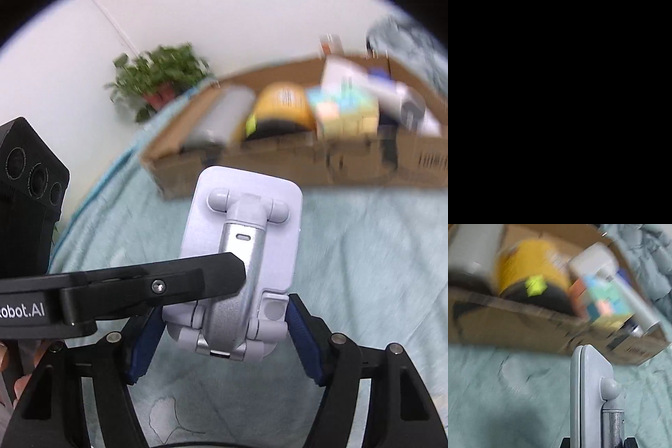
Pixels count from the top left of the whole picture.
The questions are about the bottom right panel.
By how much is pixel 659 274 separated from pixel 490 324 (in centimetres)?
64.0

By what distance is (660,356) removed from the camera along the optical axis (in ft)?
1.629

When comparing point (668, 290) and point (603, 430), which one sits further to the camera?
point (668, 290)

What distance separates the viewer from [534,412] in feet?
0.785

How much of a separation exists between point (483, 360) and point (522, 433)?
4.01 inches

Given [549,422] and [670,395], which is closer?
[549,422]

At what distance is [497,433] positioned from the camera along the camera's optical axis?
0.199 m

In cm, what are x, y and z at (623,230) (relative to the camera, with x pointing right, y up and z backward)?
(18.7, 37.1, -61.1)

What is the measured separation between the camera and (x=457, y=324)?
0.208m

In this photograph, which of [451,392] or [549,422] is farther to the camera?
[549,422]

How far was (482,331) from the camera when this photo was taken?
0.228 metres

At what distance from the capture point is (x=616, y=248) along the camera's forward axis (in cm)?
57.0

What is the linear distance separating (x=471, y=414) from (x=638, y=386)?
1.038 ft

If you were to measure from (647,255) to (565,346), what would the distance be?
1.739 feet

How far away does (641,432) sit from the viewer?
309 mm

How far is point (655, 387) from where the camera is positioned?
16.10 inches

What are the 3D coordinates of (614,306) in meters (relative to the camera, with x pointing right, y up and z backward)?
(0.074, 0.043, -0.280)
